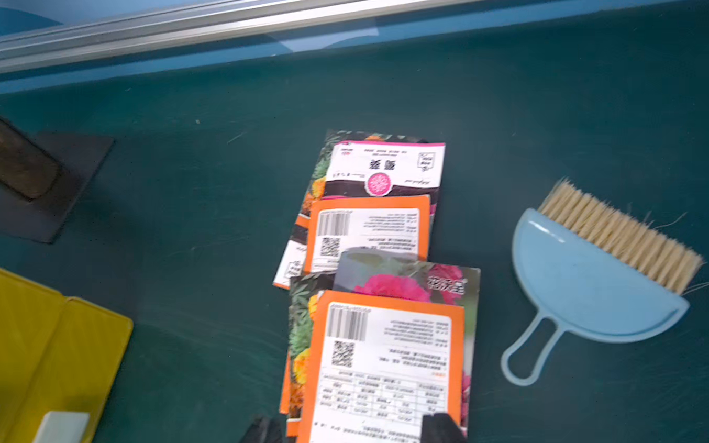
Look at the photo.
(1) For the log: distance between the light blue dustpan brush @ (596, 281) and the surface at (492, 253)? Reply in plain English.
Solution: About 7.7 cm, straight-line.
(2) Give me the range from the camera to the light blue dustpan brush @ (596, 281). Reply in plain English.
Solution: Around 27.8 cm.
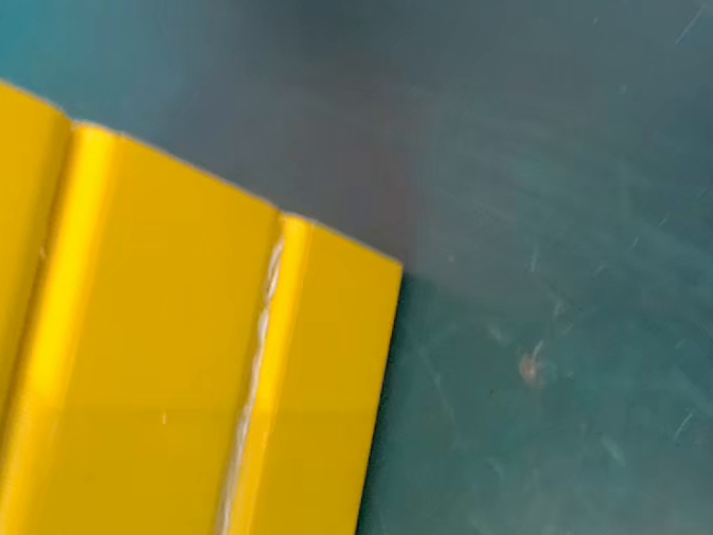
(3) For the log: distance between the surface at (568, 512) and the surface at (695, 334)? Reply in plain English.
Solution: About 6.3 cm, straight-line.
(4) Give me the range from the camera to the surface at (638, 177). Reply in plain English.
Solution: Around 24.4 cm.
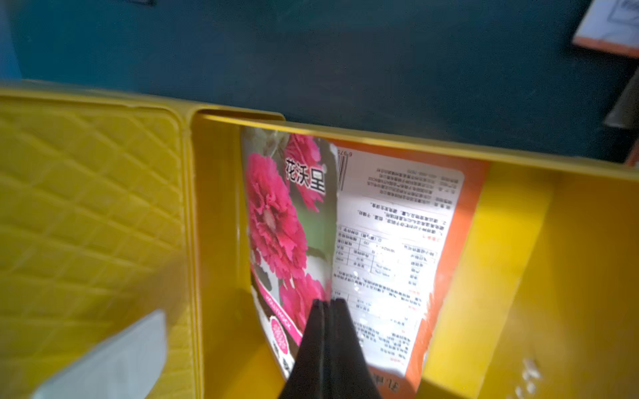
(5) For the log: distance between the surface at (262, 54) and the white label @ (397, 234)? Reply in plain English.
Solution: About 14.5 cm, straight-line.
(6) Give me the range from the camera to the white label @ (397, 234). Reply in plain English.
Solution: Around 12.6 cm.
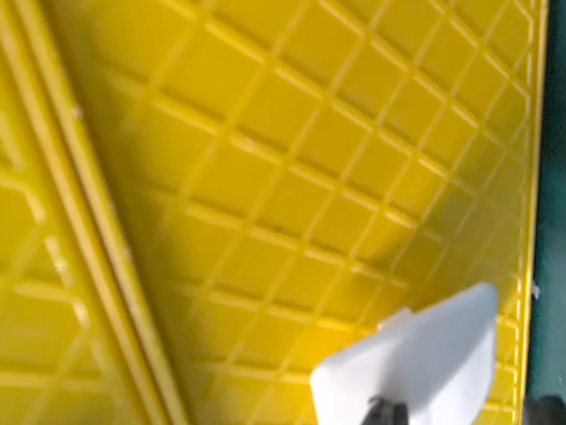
(7) For the log: distance between the white drawer handle @ (421, 357) and the surface at (556, 69)? Reply in plain English.
Solution: About 5.6 cm, straight-line.
(8) Give me the range from the camera to the surface at (556, 69). Reply in plain English.
Solution: Around 9.2 cm.
